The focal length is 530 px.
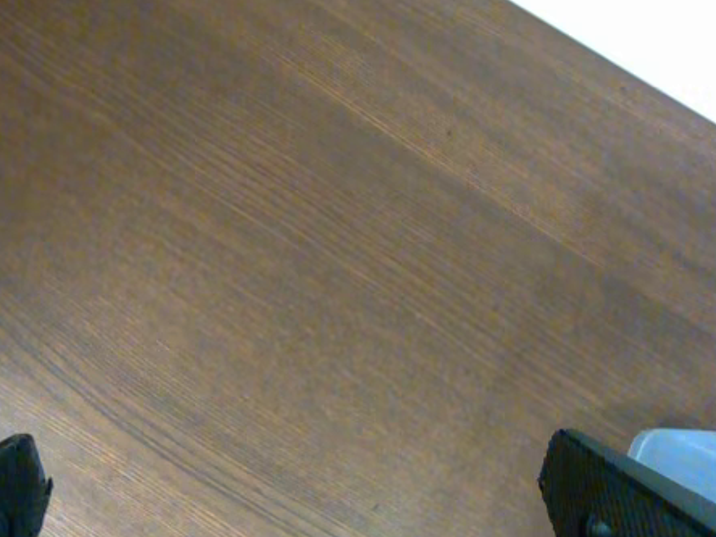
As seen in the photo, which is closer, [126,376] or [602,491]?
[602,491]

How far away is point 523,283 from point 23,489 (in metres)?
0.349

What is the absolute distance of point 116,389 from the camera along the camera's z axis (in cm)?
32.5

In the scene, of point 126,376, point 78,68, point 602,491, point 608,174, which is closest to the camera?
point 602,491

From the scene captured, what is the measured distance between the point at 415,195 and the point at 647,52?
0.647 feet

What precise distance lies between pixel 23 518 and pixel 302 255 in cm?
28.5

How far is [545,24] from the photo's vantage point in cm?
42.4

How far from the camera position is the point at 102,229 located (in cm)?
34.2

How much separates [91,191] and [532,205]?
0.315m

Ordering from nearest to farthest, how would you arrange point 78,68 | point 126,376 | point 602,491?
point 602,491 → point 126,376 → point 78,68

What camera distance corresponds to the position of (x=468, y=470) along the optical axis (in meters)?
0.355

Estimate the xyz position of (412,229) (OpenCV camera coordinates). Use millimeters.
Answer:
(37, -27, 378)

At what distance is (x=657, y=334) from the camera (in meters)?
0.395

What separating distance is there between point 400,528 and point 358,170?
0.244m

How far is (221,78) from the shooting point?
37.5 centimetres

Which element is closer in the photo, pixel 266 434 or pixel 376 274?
pixel 266 434

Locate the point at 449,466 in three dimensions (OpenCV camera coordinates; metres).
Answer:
(0.059, 0.132, 0.354)

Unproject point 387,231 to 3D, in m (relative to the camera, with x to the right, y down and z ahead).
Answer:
(0.020, -0.026, 0.375)

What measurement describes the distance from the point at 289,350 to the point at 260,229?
0.086 meters

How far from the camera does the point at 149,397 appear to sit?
328mm

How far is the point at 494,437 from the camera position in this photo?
362 millimetres

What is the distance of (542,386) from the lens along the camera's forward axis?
37.4cm
